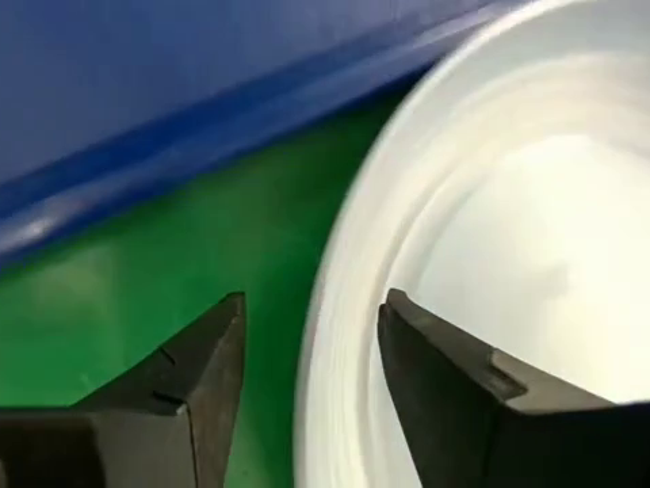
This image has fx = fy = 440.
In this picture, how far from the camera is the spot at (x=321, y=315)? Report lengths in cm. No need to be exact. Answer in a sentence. Relative to the camera, the spot at (x=321, y=315) sits at a depth of 10 cm.
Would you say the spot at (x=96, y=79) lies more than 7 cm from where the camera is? Yes.
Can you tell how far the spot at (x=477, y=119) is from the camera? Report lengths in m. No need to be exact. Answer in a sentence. From where the picture was taken, the spot at (x=477, y=119) is about 0.13 m away.
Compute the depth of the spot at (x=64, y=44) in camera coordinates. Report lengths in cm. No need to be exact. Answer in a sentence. The estimated depth of the spot at (x=64, y=44) from the camera is 11 cm.
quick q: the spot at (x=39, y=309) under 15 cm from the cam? Yes.
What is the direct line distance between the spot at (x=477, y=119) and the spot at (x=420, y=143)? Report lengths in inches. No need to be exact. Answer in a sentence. In the real scene, the spot at (x=477, y=119) and the spot at (x=420, y=143) are separated by 1 in, point to point.
